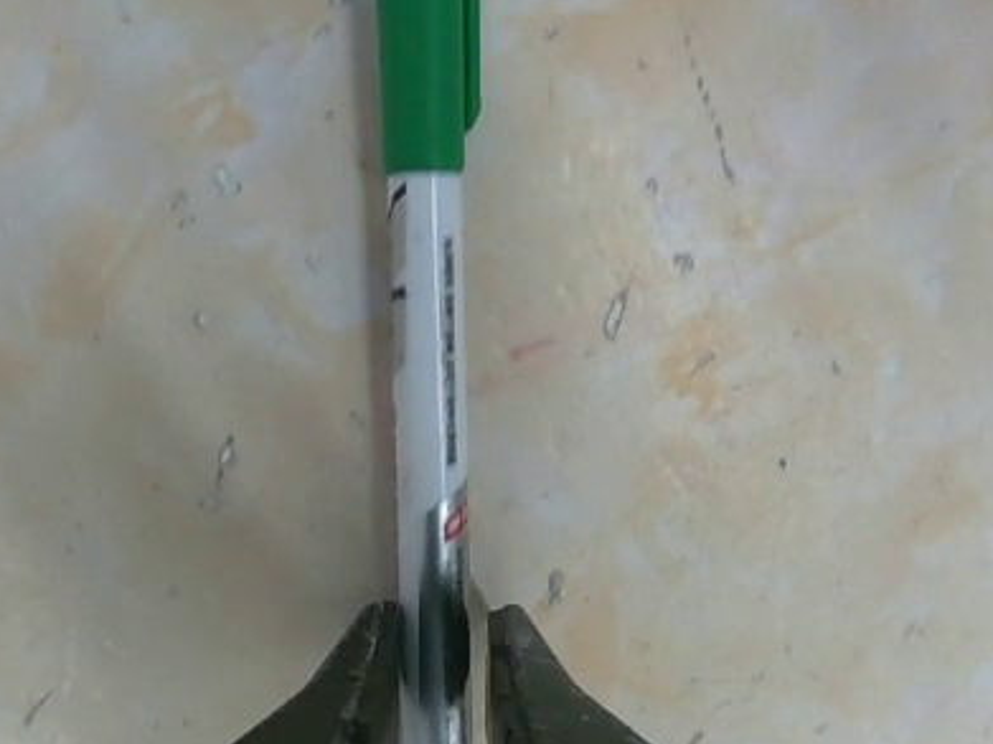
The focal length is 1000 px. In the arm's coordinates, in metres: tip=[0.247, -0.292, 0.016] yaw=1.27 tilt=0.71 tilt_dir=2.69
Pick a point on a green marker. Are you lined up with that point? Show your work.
Green marker: at (440, 19)
Going straight down, the gripper lands at: (446, 631)
Error right in the picture ≈ -0.001 m
Error up in the picture ≈ 0.084 m
Picture right, in the arm's axes = (cos(yaw), sin(yaw)) = (cos(1.27), sin(1.27)) = (0.296, 0.955)
Picture up, in the arm's axes = (-sin(yaw), cos(yaw)) = (-0.955, 0.296)
Move = error right × picture right + error up × picture up = -0.001 × (0.296, 0.955) + 0.084 × (-0.955, 0.296) = (-0.081, 0.024) m
Goal = tip + move = (0.247, -0.292) + (-0.081, 0.024) = (0.166, -0.268) m
Length of the move = √((-0.081)² + 0.024²) = 0.084 m
Lined up (within 0.02 m)? 0.084 ≥ 0.02, so no
